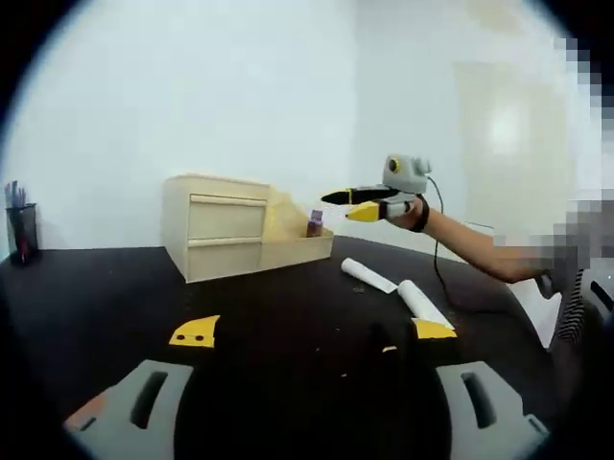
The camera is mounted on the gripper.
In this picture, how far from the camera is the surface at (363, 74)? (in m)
Roughly 0.77 meters
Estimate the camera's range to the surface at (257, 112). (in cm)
Roughly 47 centimeters
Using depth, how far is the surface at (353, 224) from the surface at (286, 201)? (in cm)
Roughly 41 centimeters
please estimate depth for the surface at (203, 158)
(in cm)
Roughly 40 centimeters
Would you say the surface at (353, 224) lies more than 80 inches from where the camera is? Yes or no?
No
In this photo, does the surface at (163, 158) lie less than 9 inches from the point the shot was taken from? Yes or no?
No
